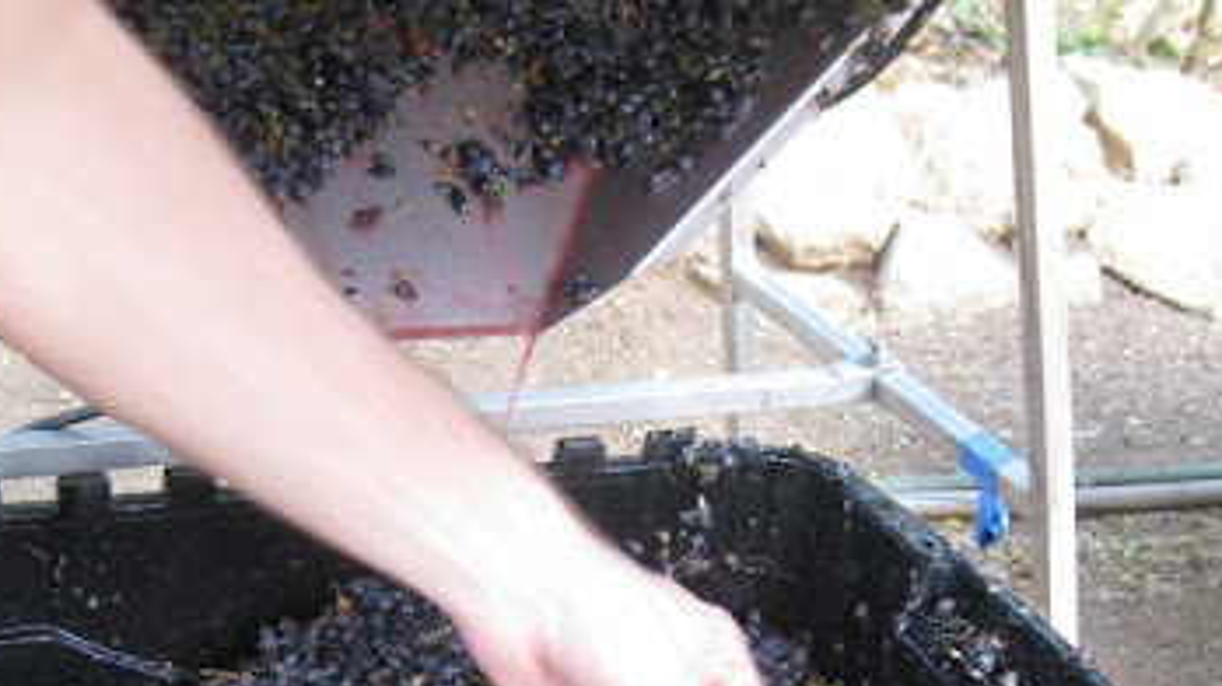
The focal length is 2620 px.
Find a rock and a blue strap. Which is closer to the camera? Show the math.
Rock: at (985, 152), depth: about 311.8 cm
Blue strap: at (985, 474), depth: about 187.3 cm
Compare the depths: 187.3 < 311.8
Closer: blue strap
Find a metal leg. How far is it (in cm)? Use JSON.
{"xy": [733, 295], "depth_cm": 222.4}
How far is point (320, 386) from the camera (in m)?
1.196
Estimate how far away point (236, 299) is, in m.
1.188
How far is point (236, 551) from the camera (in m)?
1.682
